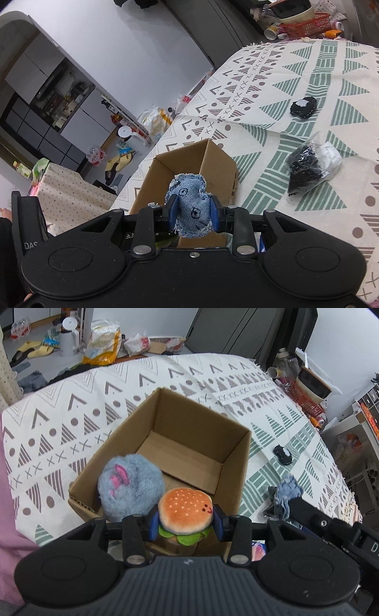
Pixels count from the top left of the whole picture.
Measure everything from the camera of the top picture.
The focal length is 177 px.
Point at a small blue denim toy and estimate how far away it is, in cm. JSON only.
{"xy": [190, 201], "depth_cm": 13.3}
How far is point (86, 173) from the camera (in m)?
2.411
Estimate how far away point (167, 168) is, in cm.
37.9
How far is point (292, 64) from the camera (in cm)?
37.9
